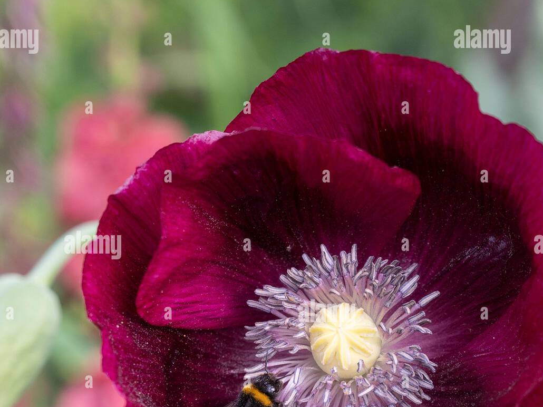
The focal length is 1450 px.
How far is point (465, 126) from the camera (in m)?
0.27
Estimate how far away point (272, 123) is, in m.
0.28
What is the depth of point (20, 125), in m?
0.39
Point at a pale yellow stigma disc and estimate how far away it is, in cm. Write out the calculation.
Position in the image: (345, 340)
Opposite edges: (326, 308), (364, 374)
Size in the image = √((364 − 326)² + (374 − 308)²) = 76 px
Physical size ≈ 1.6 cm
Distance = focal length × physical size ÷ size in the image = 1450 × 1.6 ÷ 76 = 30.5 cm
